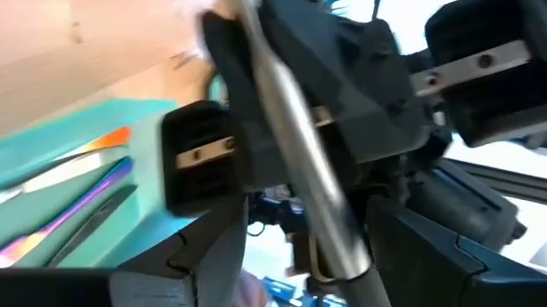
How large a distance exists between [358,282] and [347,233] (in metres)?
0.02

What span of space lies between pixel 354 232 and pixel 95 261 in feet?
1.13

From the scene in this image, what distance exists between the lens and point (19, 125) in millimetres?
249

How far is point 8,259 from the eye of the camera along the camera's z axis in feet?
0.87

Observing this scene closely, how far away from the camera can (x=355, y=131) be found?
128 millimetres

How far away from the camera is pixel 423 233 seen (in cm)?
7.4

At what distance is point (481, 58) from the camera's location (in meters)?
0.14

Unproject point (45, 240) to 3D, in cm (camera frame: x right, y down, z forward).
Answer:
(-21.0, 8.1, 29.3)

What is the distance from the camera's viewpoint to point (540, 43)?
0.13 metres

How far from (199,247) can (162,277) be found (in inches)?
0.81

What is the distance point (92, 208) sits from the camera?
1.103 feet

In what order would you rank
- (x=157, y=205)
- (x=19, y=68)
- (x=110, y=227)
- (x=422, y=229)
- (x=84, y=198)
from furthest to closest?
(x=157, y=205), (x=110, y=227), (x=84, y=198), (x=19, y=68), (x=422, y=229)

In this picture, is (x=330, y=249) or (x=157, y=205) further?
(x=157, y=205)

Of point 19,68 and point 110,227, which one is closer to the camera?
point 19,68

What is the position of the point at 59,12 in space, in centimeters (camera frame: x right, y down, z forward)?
(-17.5, -11.5, 25.8)

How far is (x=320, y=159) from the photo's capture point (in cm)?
11.3

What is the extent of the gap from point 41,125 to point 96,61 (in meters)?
0.08

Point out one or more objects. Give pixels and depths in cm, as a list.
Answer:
- long steel handle (294,139): 11.3 cm
